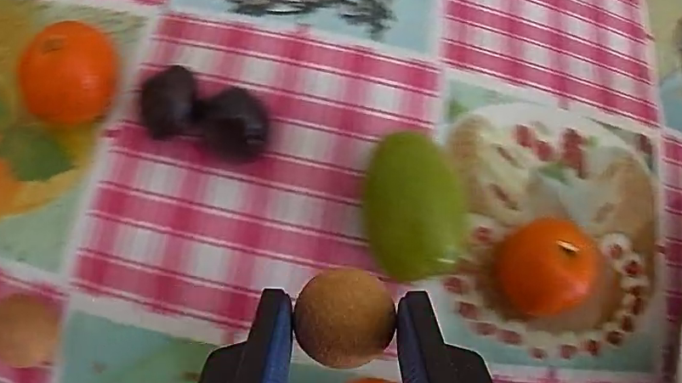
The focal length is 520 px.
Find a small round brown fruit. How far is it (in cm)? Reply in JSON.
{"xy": [344, 318], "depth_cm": 11.6}
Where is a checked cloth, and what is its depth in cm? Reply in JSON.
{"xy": [330, 46], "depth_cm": 21.6}
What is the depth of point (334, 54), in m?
0.214
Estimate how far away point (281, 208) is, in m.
0.189
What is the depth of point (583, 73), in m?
0.234
